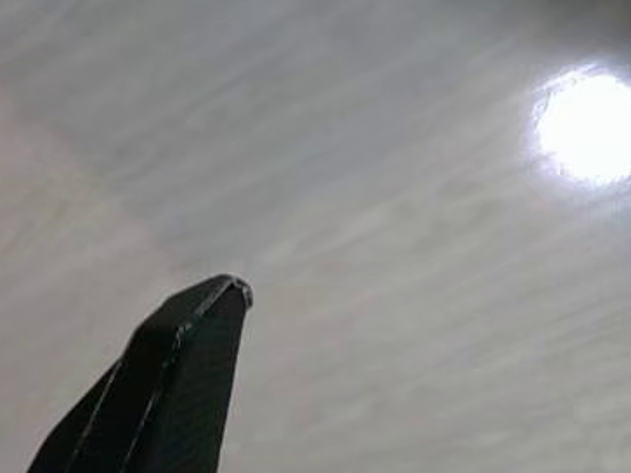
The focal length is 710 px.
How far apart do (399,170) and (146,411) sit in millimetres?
552

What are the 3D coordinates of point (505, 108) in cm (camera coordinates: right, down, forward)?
(15.7, -10.7, 57.1)

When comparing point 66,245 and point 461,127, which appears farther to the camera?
point 66,245

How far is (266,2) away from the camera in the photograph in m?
0.598

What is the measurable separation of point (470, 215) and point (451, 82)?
118mm

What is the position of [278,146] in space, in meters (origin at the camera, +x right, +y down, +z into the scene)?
(-0.032, -0.081, 0.642)

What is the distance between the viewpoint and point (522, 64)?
551 millimetres

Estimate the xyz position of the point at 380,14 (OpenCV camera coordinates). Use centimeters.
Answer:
(5.3, -18.0, 56.9)

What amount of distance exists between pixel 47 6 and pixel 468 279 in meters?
0.450

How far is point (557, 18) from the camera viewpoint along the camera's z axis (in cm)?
52.4

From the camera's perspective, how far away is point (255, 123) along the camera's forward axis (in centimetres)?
64.1

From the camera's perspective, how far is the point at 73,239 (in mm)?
759

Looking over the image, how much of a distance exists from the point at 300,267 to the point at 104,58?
0.259 meters

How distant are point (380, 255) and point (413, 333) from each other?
0.282 ft

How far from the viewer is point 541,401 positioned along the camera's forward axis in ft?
2.156

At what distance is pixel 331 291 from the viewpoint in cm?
68.5

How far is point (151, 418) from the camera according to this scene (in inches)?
3.01

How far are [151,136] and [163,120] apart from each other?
0.020 m

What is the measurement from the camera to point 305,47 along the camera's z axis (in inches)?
23.60

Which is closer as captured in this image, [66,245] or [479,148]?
[479,148]
